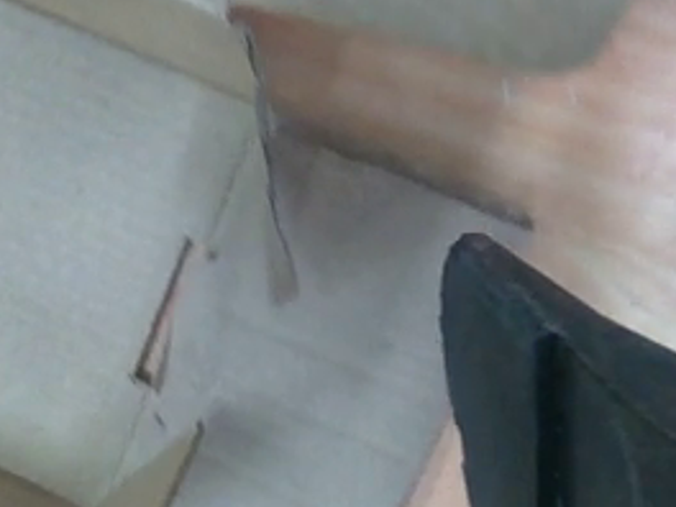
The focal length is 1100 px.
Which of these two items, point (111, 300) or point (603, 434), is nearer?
point (603, 434)

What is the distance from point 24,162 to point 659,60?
0.12 metres

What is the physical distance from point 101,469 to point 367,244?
7.2 cm

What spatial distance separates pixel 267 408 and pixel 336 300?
0.084 feet

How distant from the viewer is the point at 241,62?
172 millimetres

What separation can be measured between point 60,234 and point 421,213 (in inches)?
2.71

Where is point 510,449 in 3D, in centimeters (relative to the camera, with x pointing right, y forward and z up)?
(1.5, 9.9, -1.7)

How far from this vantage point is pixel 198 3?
0.14 meters

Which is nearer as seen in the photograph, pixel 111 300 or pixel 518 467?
pixel 518 467

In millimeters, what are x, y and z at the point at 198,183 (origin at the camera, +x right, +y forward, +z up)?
(-26, 203, 13)

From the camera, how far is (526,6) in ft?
0.43

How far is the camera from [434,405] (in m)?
0.21

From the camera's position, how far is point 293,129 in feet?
0.65

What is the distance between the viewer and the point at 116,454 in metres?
0.22

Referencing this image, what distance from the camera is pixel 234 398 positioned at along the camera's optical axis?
0.21 meters

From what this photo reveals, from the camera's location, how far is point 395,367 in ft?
0.68

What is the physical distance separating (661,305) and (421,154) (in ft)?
0.16

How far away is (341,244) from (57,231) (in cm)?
5.5

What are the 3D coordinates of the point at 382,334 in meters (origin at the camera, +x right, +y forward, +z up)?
(0.008, 0.207, -0.014)

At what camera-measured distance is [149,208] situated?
20.5cm
